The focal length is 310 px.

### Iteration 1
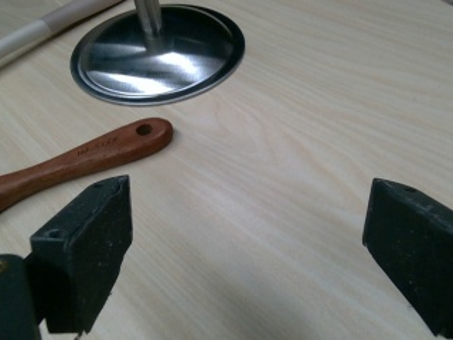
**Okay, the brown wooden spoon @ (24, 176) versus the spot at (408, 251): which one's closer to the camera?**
the spot at (408, 251)

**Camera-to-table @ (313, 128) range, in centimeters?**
about 21 cm

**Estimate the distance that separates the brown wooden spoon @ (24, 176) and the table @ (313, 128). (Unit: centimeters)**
about 18 cm


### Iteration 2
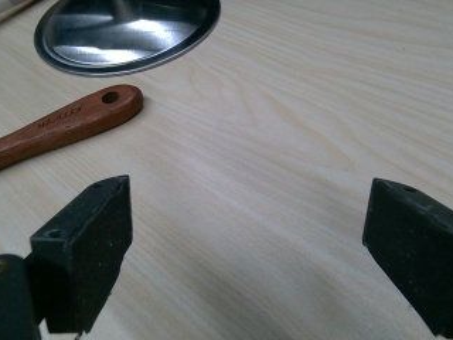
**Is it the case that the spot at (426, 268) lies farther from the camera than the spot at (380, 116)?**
no

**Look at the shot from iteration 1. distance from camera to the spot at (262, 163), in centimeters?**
about 19 cm

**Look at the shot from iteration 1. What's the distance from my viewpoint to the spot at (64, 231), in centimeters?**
about 6 cm


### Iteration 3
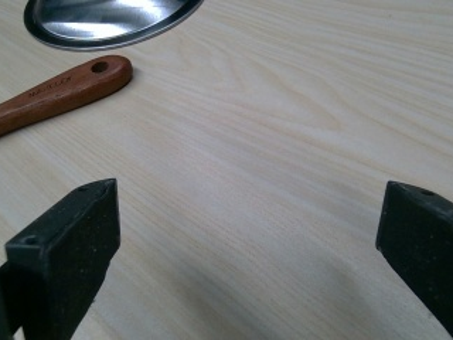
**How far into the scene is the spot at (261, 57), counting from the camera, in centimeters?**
about 19 cm

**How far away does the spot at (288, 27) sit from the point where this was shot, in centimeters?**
about 20 cm

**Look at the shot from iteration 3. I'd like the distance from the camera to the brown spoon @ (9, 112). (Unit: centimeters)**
about 16 cm


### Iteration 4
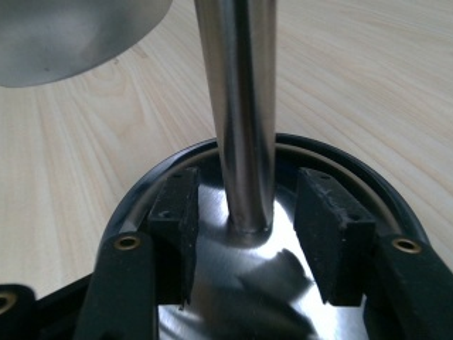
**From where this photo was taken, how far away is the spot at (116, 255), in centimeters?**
about 6 cm

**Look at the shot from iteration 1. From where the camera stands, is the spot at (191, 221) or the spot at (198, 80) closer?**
the spot at (191, 221)

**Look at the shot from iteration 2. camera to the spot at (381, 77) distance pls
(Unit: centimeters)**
about 19 cm

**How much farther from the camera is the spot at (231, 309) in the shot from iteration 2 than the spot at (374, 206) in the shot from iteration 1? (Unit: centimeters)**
3 cm

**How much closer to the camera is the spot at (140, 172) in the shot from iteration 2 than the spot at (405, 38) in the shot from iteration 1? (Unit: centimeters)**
10 cm

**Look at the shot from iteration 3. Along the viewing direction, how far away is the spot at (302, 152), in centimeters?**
about 15 cm

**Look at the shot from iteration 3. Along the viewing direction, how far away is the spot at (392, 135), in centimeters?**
about 15 cm

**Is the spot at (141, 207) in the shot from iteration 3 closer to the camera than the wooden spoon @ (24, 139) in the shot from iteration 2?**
yes

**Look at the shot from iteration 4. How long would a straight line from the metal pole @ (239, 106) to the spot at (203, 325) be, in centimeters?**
about 7 cm

